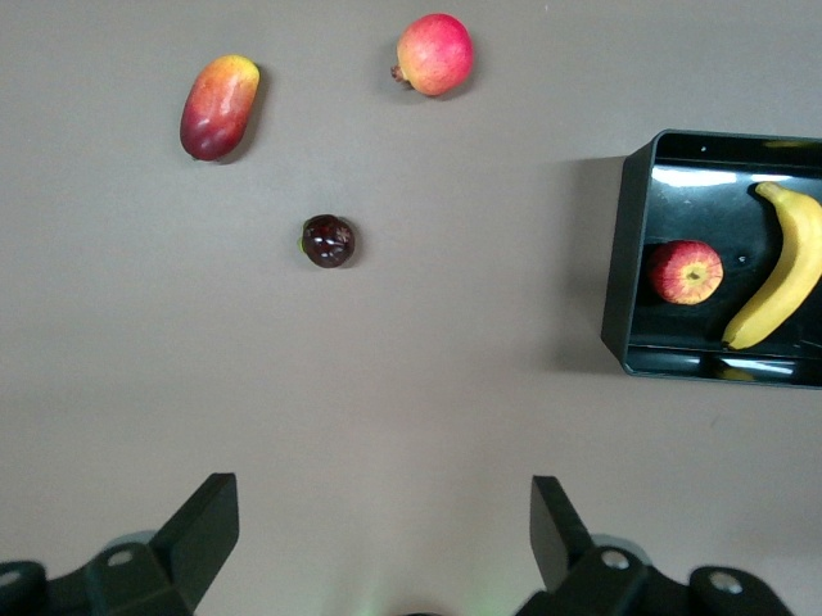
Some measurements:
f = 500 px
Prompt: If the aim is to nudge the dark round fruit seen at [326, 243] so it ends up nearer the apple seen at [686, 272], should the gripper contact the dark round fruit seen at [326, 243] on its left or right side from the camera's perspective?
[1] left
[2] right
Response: [1]

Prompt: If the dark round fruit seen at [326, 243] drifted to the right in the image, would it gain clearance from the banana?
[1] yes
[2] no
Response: [2]

